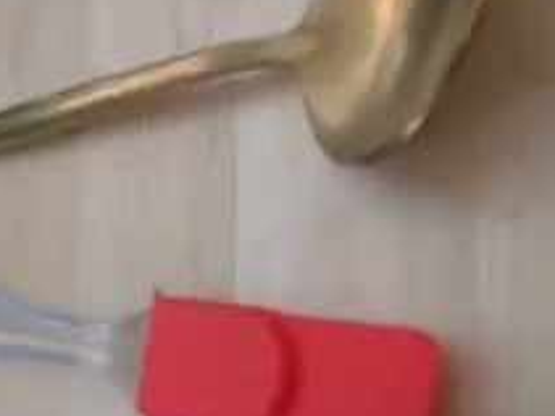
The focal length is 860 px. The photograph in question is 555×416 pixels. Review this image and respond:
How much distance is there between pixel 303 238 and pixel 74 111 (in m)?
0.069

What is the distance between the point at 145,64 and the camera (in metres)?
0.172

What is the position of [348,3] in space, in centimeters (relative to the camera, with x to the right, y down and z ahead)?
(1.0, -2.6, 11.5)

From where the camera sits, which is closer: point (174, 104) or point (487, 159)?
point (487, 159)

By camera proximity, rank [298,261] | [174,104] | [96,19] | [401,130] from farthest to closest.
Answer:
1. [96,19]
2. [174,104]
3. [298,261]
4. [401,130]

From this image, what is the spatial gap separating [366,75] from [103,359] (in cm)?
8.4

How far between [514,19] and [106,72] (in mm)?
95

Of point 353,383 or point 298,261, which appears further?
point 298,261

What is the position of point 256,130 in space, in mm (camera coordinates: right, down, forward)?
(-3, -13, 151)

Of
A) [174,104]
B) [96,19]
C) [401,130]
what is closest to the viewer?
[401,130]

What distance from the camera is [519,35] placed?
11.9cm

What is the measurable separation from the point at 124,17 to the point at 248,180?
56 mm

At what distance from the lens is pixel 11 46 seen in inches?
8.53

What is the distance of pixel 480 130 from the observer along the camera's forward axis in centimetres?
12.0

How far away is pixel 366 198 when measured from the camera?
131mm

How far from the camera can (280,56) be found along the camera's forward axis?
13.8 centimetres

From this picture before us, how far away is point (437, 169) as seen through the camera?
0.404 ft

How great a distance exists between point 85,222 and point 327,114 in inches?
3.12

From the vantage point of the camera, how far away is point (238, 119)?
6.10 inches

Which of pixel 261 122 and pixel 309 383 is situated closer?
pixel 309 383

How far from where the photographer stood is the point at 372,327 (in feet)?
0.356

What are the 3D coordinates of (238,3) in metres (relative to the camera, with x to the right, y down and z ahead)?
(-0.006, -0.036, 0.162)
